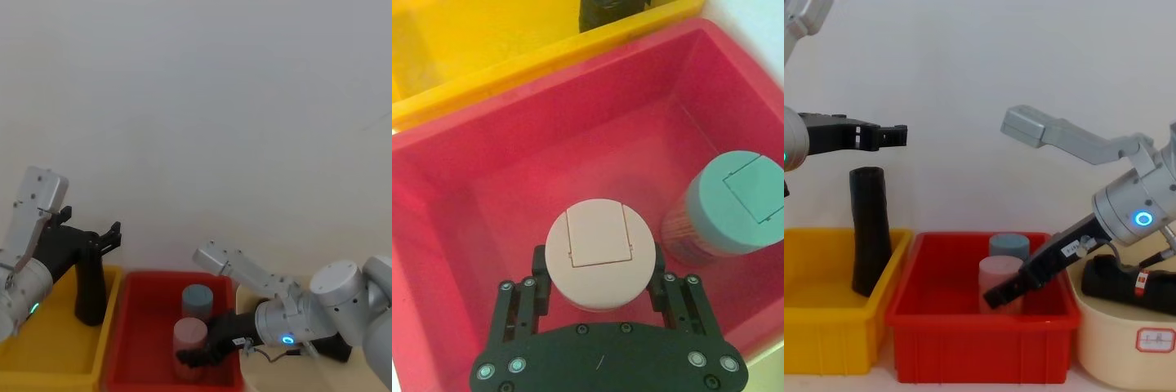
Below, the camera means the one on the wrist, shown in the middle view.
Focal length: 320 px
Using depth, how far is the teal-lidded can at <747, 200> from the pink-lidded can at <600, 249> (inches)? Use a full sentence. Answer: The direct distance between the teal-lidded can at <747, 200> and the pink-lidded can at <600, 249> works out to 2.9 inches.
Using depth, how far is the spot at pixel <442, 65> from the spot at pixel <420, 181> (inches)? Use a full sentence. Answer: The direct distance between the spot at pixel <442, 65> and the spot at pixel <420, 181> works out to 4.9 inches.
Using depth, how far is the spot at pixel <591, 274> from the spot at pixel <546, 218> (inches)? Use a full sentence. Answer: The direct distance between the spot at pixel <591, 274> and the spot at pixel <546, 218> works out to 3.6 inches.
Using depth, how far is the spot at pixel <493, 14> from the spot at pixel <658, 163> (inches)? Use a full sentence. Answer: The direct distance between the spot at pixel <493, 14> and the spot at pixel <658, 163> works out to 8.1 inches.
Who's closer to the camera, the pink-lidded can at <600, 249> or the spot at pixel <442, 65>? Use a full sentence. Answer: The nearer to the camera, of the pink-lidded can at <600, 249> and the spot at pixel <442, 65>, is the pink-lidded can at <600, 249>.
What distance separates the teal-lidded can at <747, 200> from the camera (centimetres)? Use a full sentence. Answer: The teal-lidded can at <747, 200> has a depth from the camera of 15.1 centimetres.
